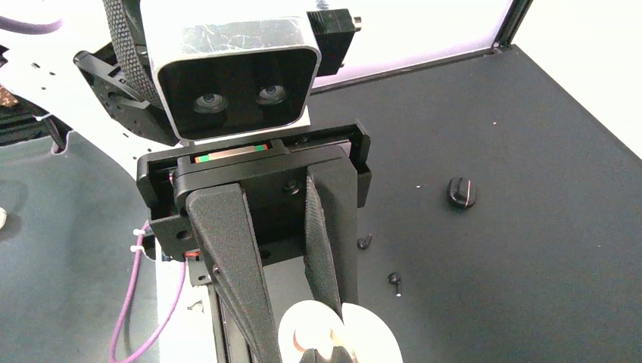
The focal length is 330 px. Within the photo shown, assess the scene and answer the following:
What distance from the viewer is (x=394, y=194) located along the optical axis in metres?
0.551

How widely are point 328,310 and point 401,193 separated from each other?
1.498 ft

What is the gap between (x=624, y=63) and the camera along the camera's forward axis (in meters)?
0.573

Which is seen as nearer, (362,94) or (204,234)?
(204,234)

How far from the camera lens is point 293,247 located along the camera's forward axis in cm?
16.7

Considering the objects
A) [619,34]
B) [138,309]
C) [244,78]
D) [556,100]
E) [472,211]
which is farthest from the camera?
[556,100]

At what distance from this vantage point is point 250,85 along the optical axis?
9.1cm

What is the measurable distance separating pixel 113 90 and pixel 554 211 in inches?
24.28

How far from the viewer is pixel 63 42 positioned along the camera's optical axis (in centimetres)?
22.7

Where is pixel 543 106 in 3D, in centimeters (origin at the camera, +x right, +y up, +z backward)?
(45.8, 15.4, -65.7)

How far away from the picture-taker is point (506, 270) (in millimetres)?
477

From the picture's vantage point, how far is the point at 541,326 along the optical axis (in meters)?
0.434

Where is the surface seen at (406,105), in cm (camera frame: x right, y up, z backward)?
(18.2, 15.6, -66.4)

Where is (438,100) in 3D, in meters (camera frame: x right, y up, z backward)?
(0.248, 0.167, -0.669)

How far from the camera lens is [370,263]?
19.16 inches

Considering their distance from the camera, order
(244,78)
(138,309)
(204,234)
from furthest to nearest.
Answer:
(138,309)
(204,234)
(244,78)

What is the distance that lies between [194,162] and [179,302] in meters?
0.396

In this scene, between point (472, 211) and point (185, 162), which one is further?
point (472, 211)

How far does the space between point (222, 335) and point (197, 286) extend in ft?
0.257

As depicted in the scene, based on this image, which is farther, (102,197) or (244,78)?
(102,197)

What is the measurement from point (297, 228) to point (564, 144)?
0.650 metres

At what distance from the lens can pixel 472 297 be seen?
17.98 inches

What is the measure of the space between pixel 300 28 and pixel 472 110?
66.1cm
